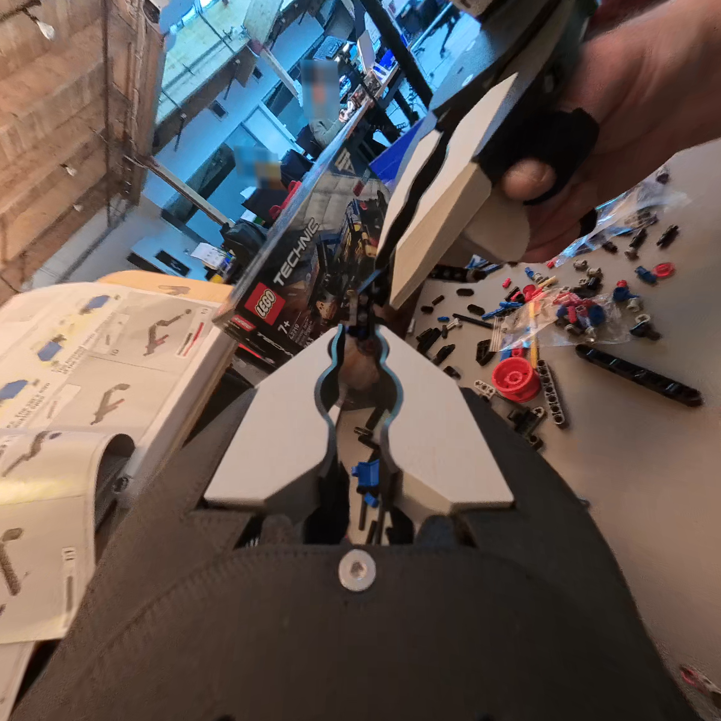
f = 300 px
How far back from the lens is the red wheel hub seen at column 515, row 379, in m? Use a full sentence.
From where the picture was taken, the red wheel hub seen at column 515, row 379 is about 0.238 meters away.
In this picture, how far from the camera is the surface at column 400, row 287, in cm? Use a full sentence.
From the viewpoint of this photo, the surface at column 400, row 287 is 13.9 centimeters away.
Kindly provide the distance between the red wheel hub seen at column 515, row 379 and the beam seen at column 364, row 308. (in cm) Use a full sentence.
The distance separating the red wheel hub seen at column 515, row 379 and the beam seen at column 364, row 308 is roughly 15.8 centimeters.
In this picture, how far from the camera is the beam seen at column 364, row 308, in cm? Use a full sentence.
From the viewpoint of this photo, the beam seen at column 364, row 308 is 14.2 centimeters away.
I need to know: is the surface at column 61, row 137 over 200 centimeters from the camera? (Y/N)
Y.
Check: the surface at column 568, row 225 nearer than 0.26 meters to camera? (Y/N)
Y.
